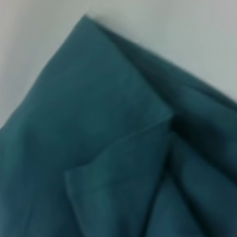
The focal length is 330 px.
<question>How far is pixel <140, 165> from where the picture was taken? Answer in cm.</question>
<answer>The camera is 26 cm from pixel <140, 165>.</answer>
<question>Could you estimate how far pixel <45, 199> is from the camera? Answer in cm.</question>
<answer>Depth: 26 cm.</answer>
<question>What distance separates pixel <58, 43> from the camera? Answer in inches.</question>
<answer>Depth: 14 in.</answer>
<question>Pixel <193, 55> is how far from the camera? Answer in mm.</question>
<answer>About 281 mm.</answer>
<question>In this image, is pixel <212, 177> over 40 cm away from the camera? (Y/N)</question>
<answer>N</answer>
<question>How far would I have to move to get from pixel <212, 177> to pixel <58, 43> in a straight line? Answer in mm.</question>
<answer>About 225 mm.</answer>
